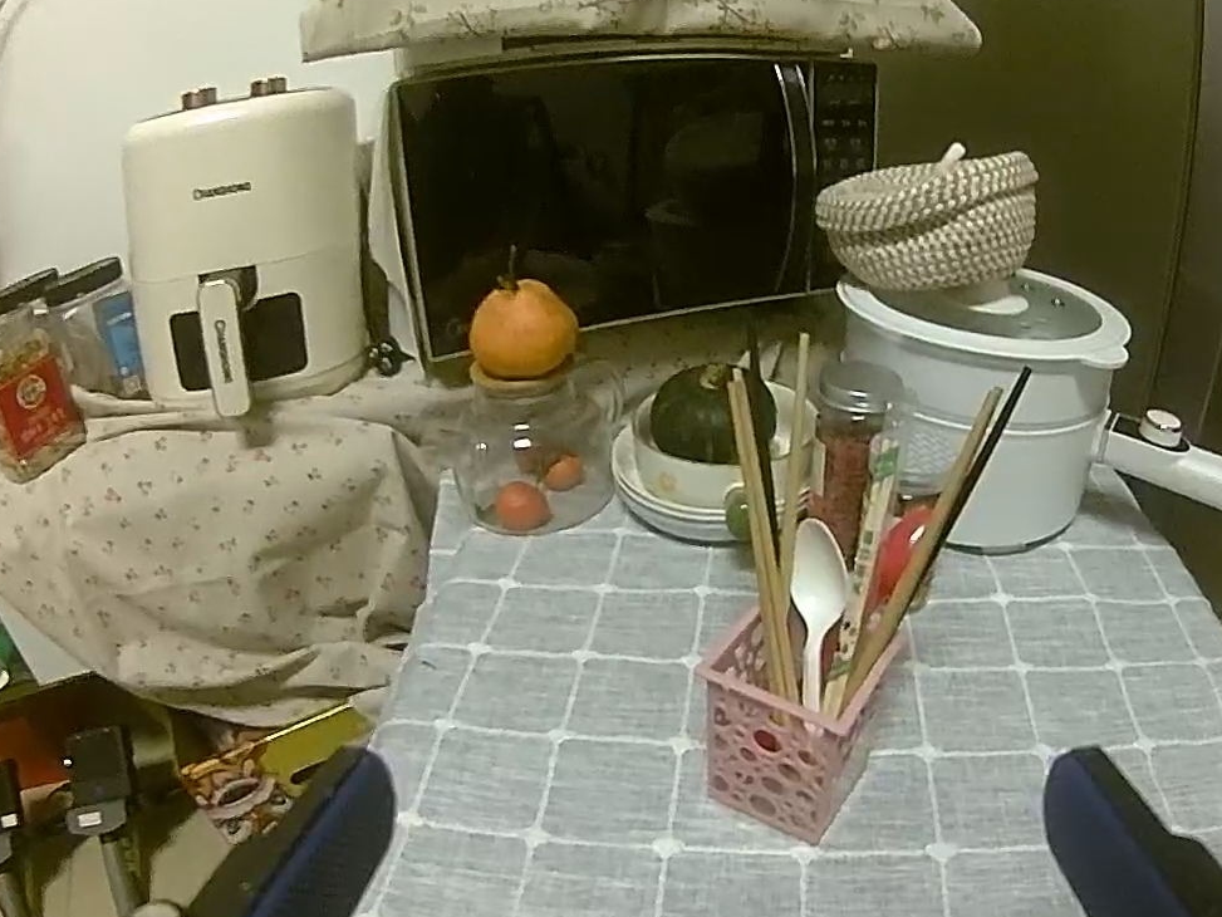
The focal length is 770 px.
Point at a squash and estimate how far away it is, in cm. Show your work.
Position in the image: (523, 325)
Opposite edges: (477, 364), (554, 292)
Apparent size = sqrt((554 - 477)**2 + (364 - 292)**2) = 105 px
True size ~ 7.6 cm
Distance = focal length * true size / apparent size = 770 * 7.6 / 105 = 55.7 cm
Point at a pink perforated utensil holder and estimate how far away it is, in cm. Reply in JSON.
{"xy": [781, 761], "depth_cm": 35.6}
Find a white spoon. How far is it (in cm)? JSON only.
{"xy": [815, 558], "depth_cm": 37.6}
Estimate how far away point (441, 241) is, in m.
0.553
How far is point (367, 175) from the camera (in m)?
0.644
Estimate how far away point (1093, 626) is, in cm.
50.5
